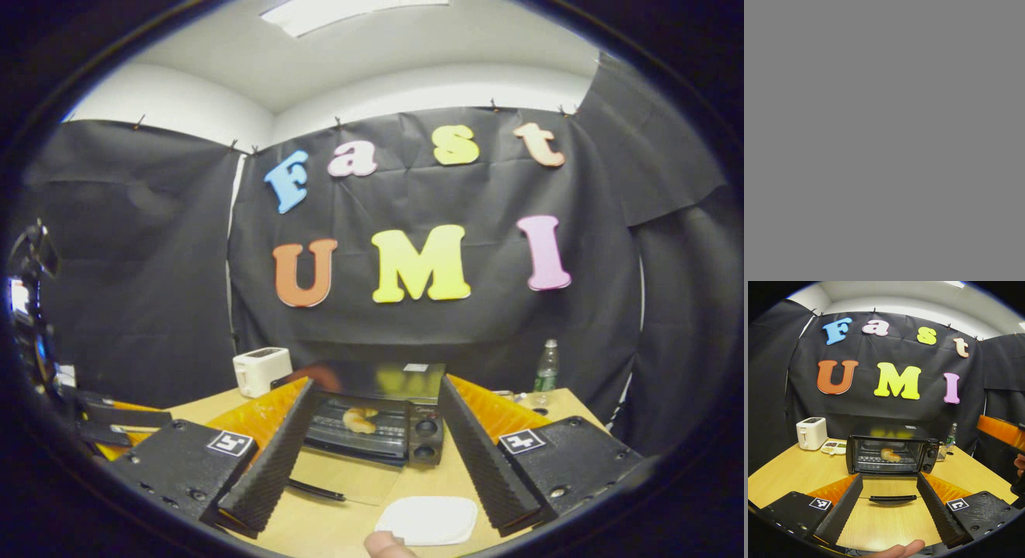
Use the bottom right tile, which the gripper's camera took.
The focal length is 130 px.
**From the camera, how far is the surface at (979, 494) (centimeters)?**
That's 5.8 centimeters.

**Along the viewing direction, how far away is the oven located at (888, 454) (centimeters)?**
That's 43.0 centimeters.

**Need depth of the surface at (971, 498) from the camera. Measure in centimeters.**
The camera is 5.7 centimeters from the surface at (971, 498).

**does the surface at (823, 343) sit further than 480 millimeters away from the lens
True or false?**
True.

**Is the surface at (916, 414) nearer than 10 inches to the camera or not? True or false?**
False.

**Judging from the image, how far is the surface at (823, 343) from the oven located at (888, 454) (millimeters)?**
Close to 966 millimeters.

